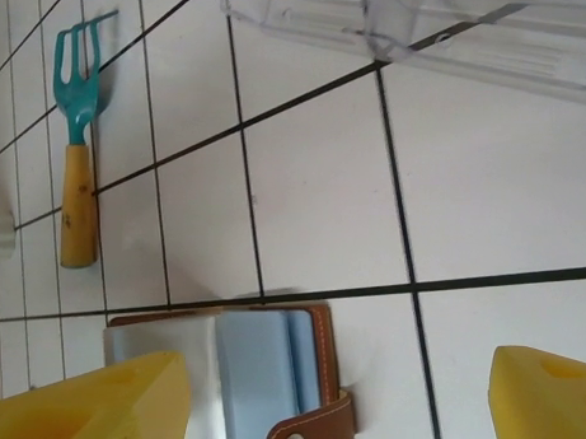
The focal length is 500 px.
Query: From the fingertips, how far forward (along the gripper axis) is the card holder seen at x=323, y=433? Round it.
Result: 0.08 m or so.
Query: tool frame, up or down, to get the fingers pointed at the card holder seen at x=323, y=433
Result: Go down.
